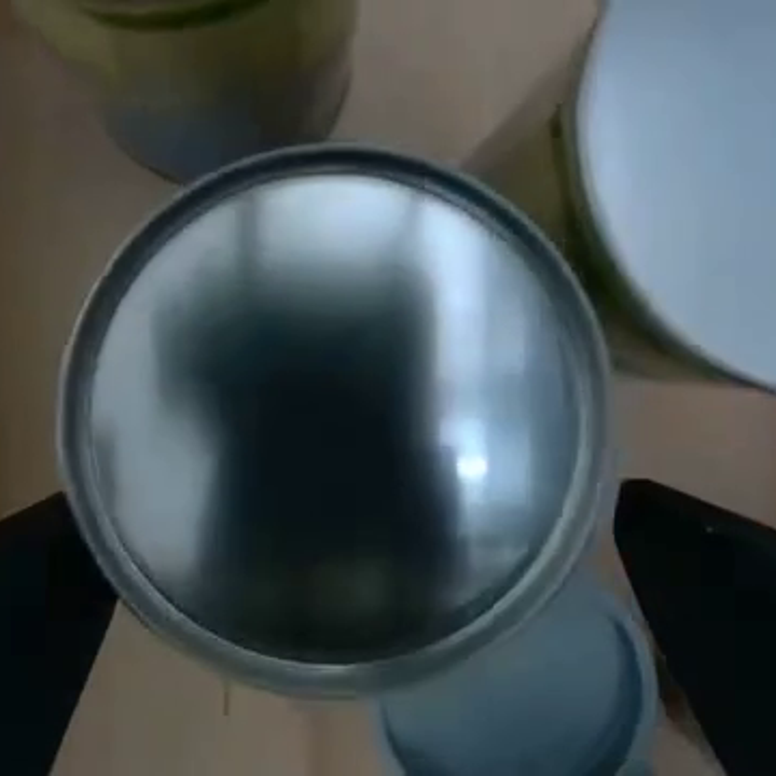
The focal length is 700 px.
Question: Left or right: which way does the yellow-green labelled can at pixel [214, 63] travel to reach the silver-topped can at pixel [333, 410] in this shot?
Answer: right

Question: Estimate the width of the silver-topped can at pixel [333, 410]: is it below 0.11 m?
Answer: yes

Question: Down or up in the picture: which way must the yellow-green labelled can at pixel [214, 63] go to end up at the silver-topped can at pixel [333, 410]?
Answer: down

